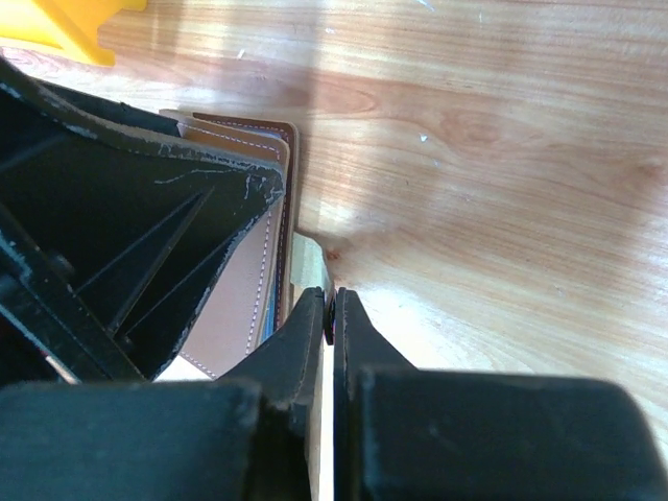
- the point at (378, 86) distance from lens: 148 mm
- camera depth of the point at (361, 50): 148 mm
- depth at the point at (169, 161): 104 mm
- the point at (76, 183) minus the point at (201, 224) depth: -39 mm
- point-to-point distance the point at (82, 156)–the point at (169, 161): 22 mm
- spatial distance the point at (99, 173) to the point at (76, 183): 5 mm
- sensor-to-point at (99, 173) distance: 89 mm
